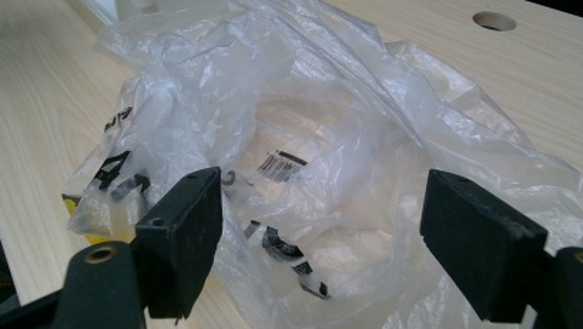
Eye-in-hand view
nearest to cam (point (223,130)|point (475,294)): Point (475,294)
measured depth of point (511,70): 12.3 inches
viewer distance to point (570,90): 11.5 inches
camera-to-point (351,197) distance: 8.0 inches
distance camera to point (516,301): 2.6 inches
